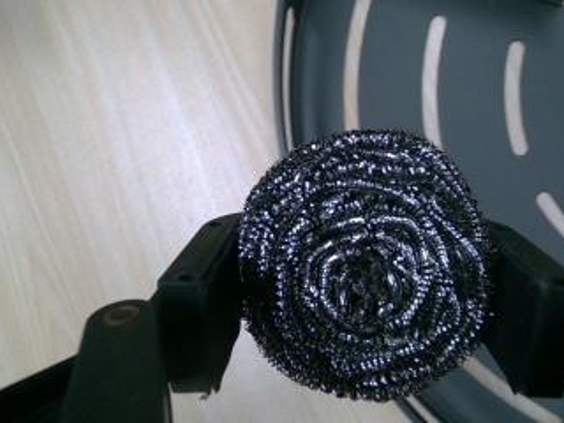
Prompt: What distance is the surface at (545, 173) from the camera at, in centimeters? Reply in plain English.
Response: Depth: 17.8 cm.

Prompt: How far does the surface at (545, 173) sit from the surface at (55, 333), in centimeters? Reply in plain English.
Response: Somewhere around 28.6 cm.

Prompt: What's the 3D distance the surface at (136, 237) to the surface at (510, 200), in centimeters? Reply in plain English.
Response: Approximately 20.2 cm.

